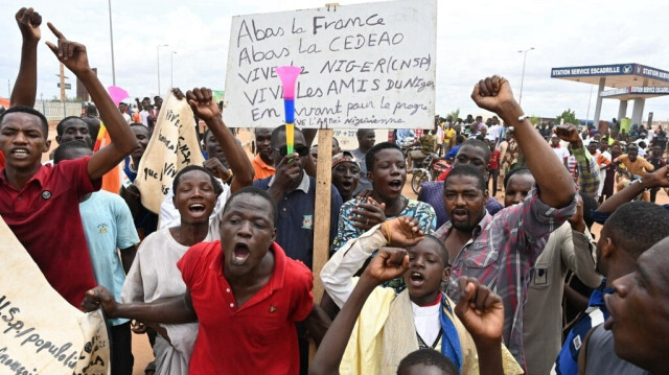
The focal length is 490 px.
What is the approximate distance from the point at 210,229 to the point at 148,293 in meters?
0.47

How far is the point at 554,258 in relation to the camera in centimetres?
271

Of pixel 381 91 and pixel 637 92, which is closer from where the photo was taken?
pixel 381 91

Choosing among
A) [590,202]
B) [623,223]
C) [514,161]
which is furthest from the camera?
[514,161]

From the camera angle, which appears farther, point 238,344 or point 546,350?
point 546,350

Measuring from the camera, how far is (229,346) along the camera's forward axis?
208cm

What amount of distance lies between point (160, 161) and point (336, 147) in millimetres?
2385

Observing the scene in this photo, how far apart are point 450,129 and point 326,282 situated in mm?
17554

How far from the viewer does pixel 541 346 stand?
2.71m

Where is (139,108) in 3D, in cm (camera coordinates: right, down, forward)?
(-653, -266, 1634)

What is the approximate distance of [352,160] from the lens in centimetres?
389

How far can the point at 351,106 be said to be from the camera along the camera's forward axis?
2705mm

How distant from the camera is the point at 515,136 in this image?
2.03 meters

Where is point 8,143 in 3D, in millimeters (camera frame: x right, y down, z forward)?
(-1637, -221, 2455)

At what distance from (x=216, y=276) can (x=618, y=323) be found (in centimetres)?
152

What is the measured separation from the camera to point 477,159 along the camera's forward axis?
4219 mm

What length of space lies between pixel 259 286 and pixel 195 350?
0.46 metres

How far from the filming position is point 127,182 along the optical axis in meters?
4.36

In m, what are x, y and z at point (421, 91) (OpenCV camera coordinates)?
(0.46, -0.51, 2.58)

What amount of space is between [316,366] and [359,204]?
0.83 m

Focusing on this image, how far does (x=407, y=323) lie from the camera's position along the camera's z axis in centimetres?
220

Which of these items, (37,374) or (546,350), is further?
(546,350)

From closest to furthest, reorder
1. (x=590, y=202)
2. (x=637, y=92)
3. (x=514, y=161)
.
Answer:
(x=590, y=202)
(x=514, y=161)
(x=637, y=92)
